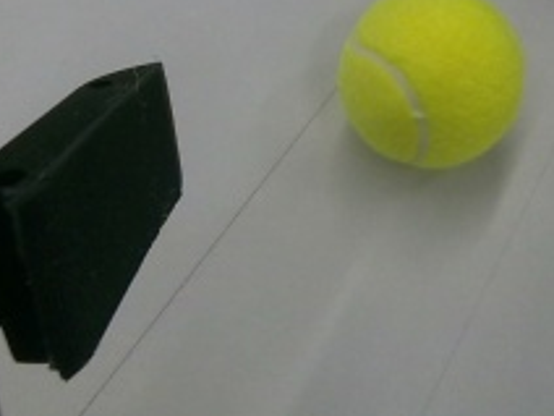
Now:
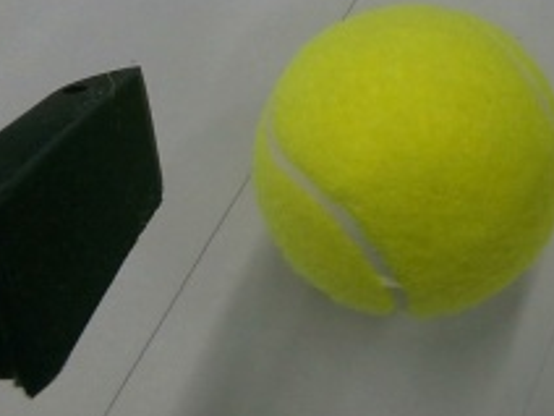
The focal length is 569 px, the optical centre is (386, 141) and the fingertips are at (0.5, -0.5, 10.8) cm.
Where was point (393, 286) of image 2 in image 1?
[419, 116]
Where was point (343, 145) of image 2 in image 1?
[399, 33]
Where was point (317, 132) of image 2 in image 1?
[383, 30]
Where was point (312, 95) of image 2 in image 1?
[380, 14]
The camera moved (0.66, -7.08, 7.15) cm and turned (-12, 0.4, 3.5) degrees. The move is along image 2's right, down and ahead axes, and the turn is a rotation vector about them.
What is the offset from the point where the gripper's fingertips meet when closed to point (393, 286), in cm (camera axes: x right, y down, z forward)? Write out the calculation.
In image 1: (419, 116)
Lens distortion: small
Without the rotation = (419, 116) rotated by (12, -0.4, -3.5) degrees = (411, -8)
Shift in y = -8 − 286 = -294 px
Pixels from centre = -8 − 141 = -149 px
Depth = (focal length × move down − pixels from centre × move ahead) / shift = (569 × (-7.08) − (-149) × 7.15) / (-294) = (-4028.52 − (-1065.35)) / (-294) = -2963.17 / (-294) = 10.1 cm
Right of the camera = (x − centre x) × depth / focal length = (393 − 386) × 10.1 / 569 = 0.1 cm
Down from the camera = (y − centre y) × depth / focal length = (286 − 141) × 10.1 / 569 = 2.6 cm
Offset = (right, down, depth) − fingertips = (0.1, 2.6, 10.1) − (0.5, -0.5, 10.8) = (-0.4, 3.1, -0.7) cm
Between the fingers? no
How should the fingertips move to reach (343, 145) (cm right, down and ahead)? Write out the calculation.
In image 1: (399, 33)
Lens distortion: small
Without the rotation = (399, 33) rotated by (12, -0.4, -3.5) degrees = (385, -98)
Shift in y = -98 − 145 = -243 px
Pixels from centre = -98 − 141 = -239 px
Depth = (focal length × move down − pixels from centre × move ahead) / shift = (569 × (-7.08) − (-239) × 7.15) / (-243) = (-4028.52 − (-1708.85)) / (-243) = -2319.67 / (-243) = 9.5 cm
Right of the camera = (x − centre x) × depth / focal length = (343 − 386) × 9.5 / 569 = -0.7 cm
Down from the camera = (y − centre y) × depth / focal length = (145 − 141) × 9.5 / 569 = 0.1 cm
Offset = (right, down, depth) − fingertips = (-0.7, 0.1, 9.5) − (0.5, -0.5, 10.8) = (-1.2, 0.6, -1.3) cm
Between the fingers? yes
